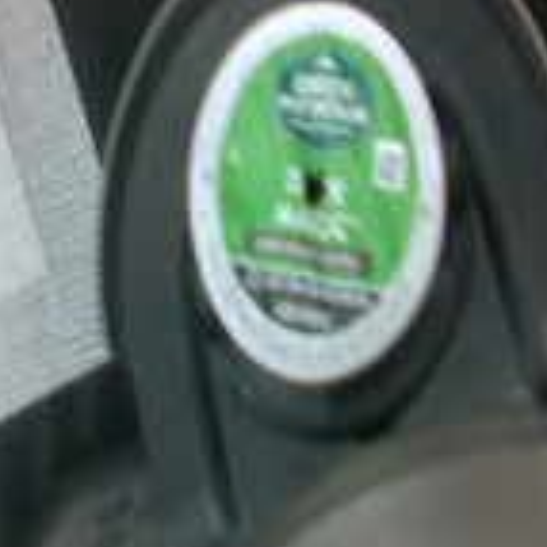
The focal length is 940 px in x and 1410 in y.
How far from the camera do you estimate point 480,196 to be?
0.20 meters

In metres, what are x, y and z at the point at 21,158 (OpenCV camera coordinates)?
(-0.129, -0.039, 0.477)

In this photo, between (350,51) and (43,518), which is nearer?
(350,51)

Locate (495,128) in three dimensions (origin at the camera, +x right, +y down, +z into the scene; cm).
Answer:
(4.6, -2.0, 19.9)

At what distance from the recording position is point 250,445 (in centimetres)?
19.7

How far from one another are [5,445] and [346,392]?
360mm

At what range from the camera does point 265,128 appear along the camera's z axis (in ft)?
0.62

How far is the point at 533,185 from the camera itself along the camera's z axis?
195 millimetres

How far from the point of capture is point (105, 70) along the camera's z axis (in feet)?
1.53

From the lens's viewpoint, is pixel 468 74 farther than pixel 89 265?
No

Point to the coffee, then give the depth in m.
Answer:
(319, 189), 0.184 m

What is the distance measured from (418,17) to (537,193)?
0.04 meters

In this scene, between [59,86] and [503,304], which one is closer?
[503,304]

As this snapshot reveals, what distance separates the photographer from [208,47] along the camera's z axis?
21.5cm

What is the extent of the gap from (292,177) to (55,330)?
33.2 cm

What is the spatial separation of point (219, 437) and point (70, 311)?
307mm

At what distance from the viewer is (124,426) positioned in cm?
49.8

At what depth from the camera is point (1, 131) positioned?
0.47m
